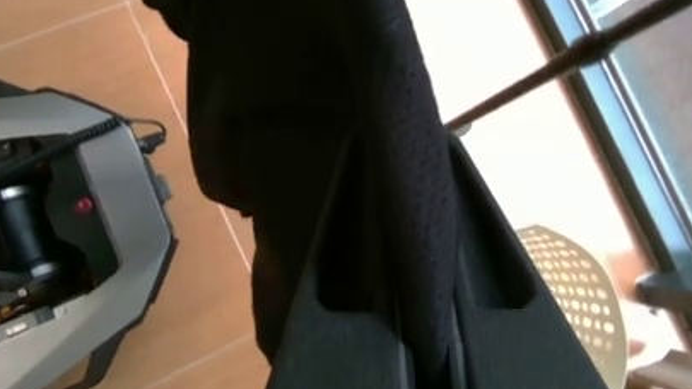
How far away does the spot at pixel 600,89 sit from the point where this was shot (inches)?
57.0in

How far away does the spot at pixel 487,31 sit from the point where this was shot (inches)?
57.1in

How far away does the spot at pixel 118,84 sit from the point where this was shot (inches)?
50.2in

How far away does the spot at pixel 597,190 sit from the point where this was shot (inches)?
58.3in

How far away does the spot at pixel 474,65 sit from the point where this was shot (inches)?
56.7in

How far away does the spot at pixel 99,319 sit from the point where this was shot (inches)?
39.3in

